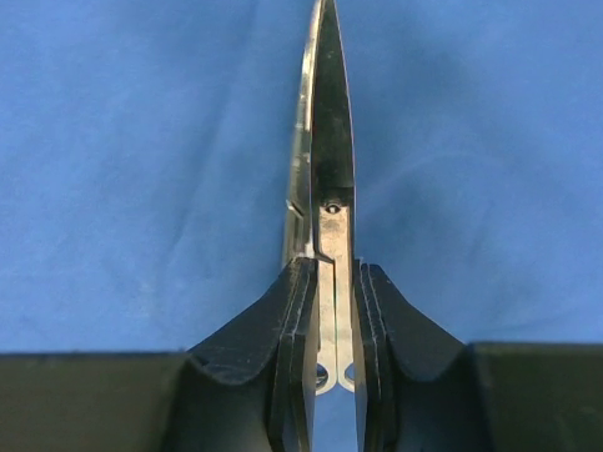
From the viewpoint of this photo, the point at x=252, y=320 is 9 cm away.
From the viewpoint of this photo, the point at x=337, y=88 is 12 cm away.
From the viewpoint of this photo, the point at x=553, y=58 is 15 cm away.
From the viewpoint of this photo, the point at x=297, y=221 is 14 cm away.
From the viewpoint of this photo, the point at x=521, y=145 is 16 cm away.
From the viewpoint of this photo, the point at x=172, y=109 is 14 cm away.
